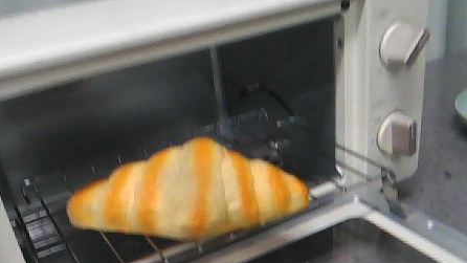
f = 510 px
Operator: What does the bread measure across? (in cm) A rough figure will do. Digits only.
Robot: 6
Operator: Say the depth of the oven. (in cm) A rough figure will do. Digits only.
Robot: 43
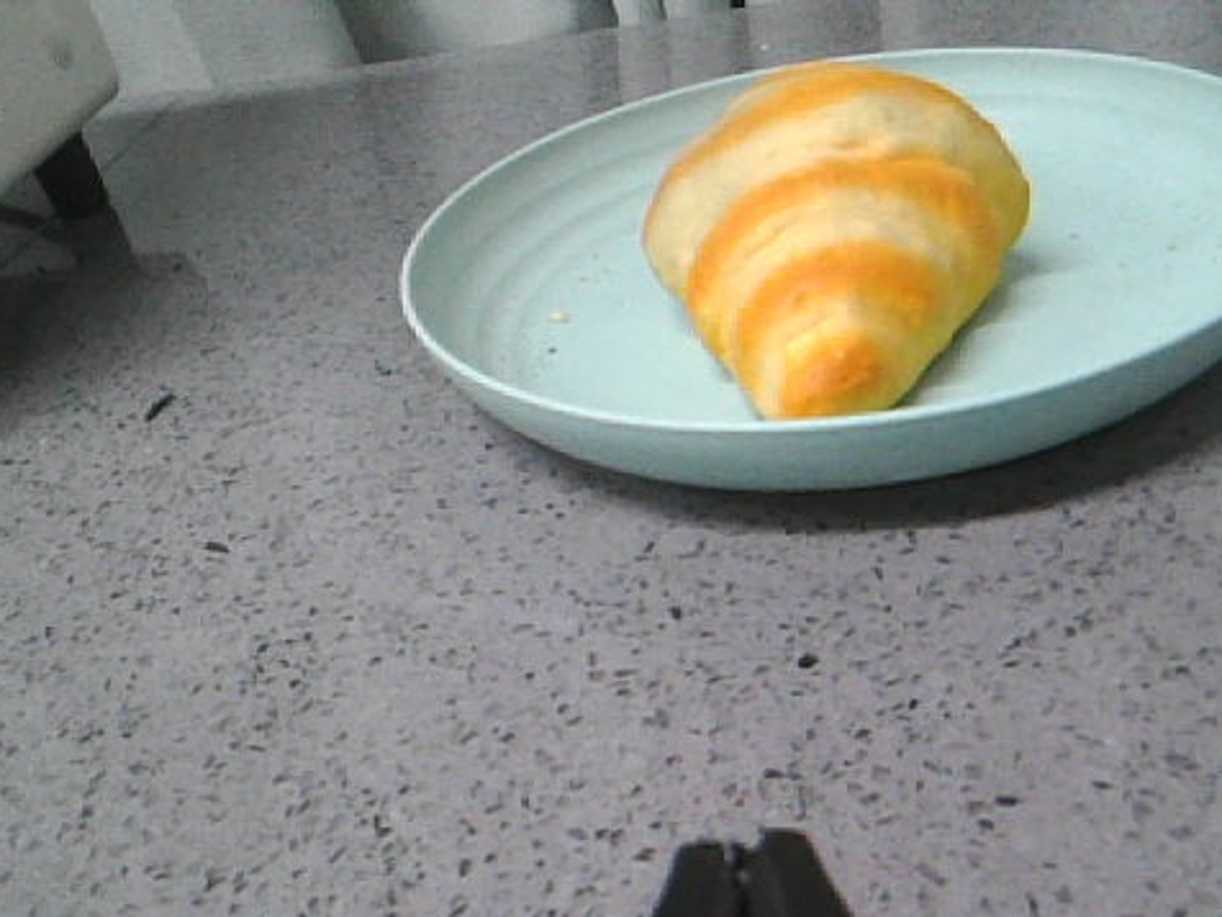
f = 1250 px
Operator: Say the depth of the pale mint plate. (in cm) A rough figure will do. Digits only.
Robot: 30
